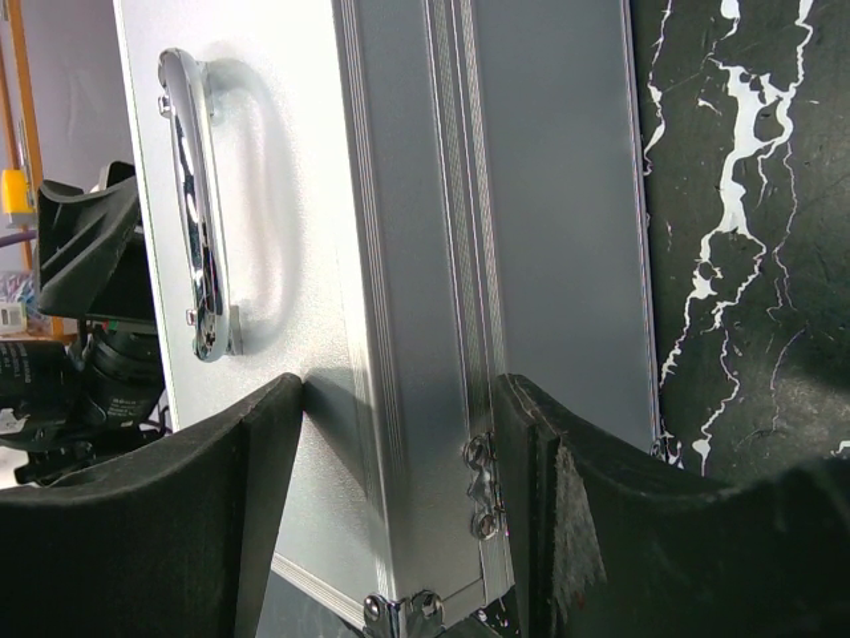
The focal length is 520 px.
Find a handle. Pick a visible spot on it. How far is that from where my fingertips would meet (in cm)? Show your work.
Where the fingertips would meet: at (397, 382), depth ~ 14.9 cm
Handle: at (214, 318), depth ~ 15.9 cm
Ahead = object depth - fingertip depth = 15.9 - 14.9 = 1.0 cm
Right of the fingertips ~ -5.7 cm
Down from the fingertips ~ -1.8 cm
Total distance = sqrt(ahead**2 + right**2 + down**2) = sqrt(1.0**2 + (-5.7)**2 + (-1.8)**2) = 6.1 cm
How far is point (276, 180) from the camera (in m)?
0.144
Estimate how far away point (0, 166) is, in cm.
48.9
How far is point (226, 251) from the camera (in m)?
0.155
